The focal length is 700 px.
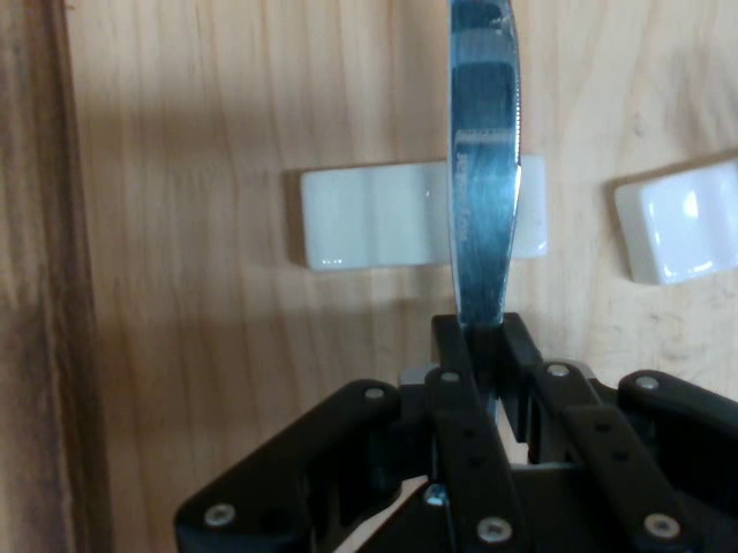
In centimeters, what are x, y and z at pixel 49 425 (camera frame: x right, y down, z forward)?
(-5.5, 2.6, 12.1)

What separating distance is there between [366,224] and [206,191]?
2.21 inches

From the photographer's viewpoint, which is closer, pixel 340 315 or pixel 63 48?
pixel 63 48

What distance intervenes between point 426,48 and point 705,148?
9.1 centimetres

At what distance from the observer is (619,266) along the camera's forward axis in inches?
8.67

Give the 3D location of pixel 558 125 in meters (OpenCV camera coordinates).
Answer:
(0.059, -0.047, 0.219)

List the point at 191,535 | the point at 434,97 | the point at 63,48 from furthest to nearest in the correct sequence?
the point at 434,97 > the point at 63,48 > the point at 191,535

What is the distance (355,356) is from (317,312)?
19 millimetres

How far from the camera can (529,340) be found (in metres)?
0.18

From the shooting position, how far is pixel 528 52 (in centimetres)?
21.8

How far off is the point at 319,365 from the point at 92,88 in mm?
116

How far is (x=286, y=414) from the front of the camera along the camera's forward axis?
23.0 cm

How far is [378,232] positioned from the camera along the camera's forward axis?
209mm

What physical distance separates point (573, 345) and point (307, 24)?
0.13 m

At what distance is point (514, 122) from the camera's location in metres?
0.17

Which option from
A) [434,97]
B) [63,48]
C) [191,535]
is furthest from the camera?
[434,97]

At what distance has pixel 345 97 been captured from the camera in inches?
8.79

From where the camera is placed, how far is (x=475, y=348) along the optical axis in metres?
0.19

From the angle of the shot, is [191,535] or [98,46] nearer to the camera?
[191,535]

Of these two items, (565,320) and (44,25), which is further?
(565,320)

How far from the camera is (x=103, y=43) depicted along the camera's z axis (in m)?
0.23

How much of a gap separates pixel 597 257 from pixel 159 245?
141 mm

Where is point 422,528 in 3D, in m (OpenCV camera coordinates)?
(0.008, 0.038, 0.106)
